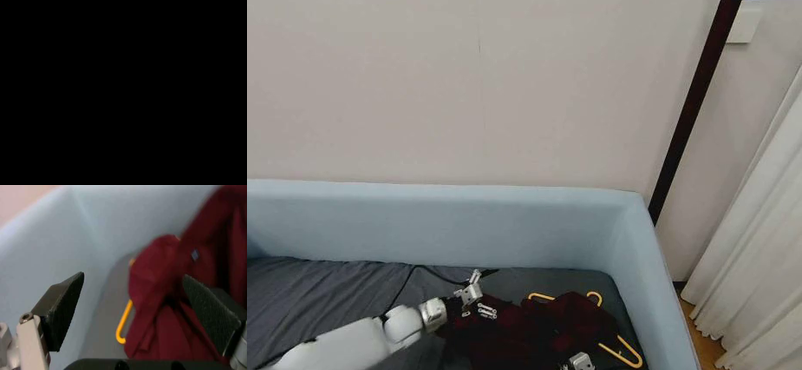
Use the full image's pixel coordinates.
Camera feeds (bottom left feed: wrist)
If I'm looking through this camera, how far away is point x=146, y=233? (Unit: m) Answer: Around 0.573 meters.
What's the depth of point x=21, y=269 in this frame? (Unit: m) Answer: The depth is 0.355 meters.
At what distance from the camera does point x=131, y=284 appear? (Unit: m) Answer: The depth is 0.414 meters.
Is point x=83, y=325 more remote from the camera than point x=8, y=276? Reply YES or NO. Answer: YES
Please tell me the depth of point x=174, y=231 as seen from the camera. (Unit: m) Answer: Roughly 0.534 meters from the viewpoint.
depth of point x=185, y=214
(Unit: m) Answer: 0.490 meters or so.
